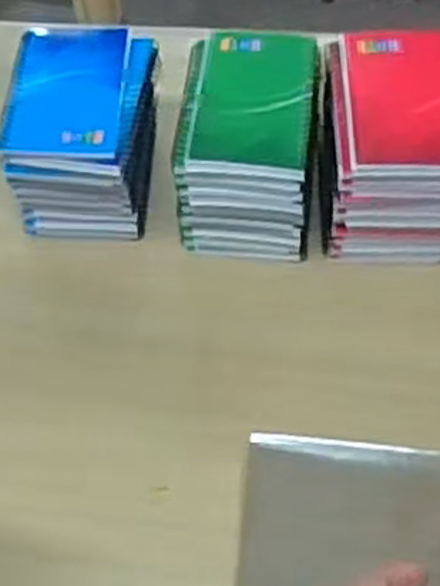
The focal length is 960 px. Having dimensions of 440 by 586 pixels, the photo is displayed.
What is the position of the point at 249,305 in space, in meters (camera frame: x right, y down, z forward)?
(0.022, 0.009, 0.727)

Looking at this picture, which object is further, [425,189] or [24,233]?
[24,233]

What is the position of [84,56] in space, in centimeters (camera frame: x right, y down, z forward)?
(-10.3, -18.0, 72.8)

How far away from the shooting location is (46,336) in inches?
28.82

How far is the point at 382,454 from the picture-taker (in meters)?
0.641

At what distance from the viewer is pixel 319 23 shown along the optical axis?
268.5 centimetres

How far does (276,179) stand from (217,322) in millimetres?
120

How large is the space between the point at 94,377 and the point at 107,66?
0.235m

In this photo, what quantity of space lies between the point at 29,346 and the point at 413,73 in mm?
348

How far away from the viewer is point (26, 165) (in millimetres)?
696

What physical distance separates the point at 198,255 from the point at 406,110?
19.3cm

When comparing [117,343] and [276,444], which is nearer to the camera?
[276,444]

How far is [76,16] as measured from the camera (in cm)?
250.3

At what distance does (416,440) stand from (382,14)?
2207 millimetres

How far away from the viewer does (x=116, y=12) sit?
2510mm

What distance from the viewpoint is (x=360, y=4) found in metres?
2.674

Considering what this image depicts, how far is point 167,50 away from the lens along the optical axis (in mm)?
785

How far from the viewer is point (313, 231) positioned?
755mm

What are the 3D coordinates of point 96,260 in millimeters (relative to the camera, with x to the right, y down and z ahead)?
(-100, -26, 771)

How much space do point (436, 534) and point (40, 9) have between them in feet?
7.363
